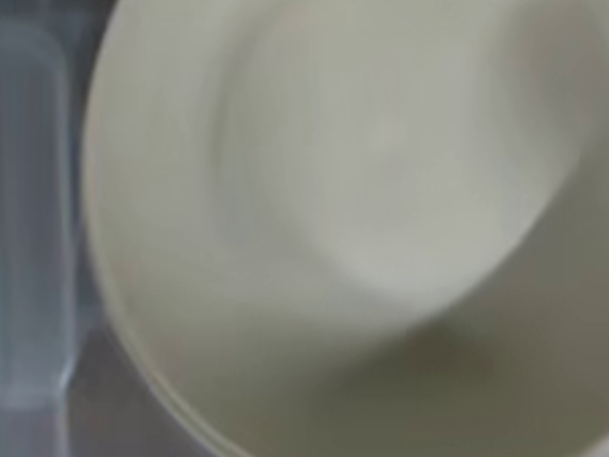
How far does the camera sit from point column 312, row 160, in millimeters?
280 mm
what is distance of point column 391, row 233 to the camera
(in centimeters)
29.3 cm
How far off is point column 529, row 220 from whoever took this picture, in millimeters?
305 mm
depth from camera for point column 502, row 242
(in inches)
12.0 in
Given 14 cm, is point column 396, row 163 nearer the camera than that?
no
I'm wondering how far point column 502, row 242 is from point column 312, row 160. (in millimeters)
73 mm
